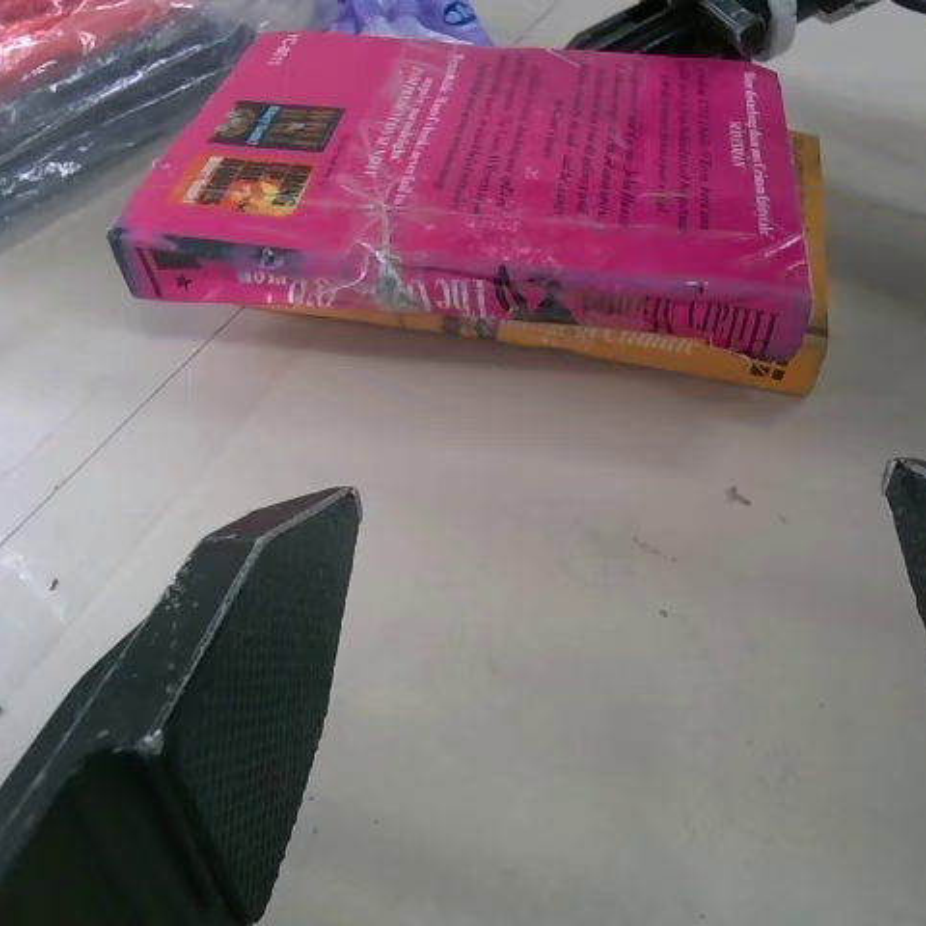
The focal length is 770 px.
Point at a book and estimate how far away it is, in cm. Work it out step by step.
Position in the image: (462, 182)
Opposite edges: (169, 152), (799, 215)
Span in the image = √((799 − 169)² + (215 − 152)²) = 633 px
Real span ≈ 21.1 cm
Depth = focal length × real span ÷ span in the image = 770 × 21.1 ÷ 633 = 25.7 cm
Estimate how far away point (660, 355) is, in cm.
24.8
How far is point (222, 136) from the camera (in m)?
0.262
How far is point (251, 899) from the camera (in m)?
0.067
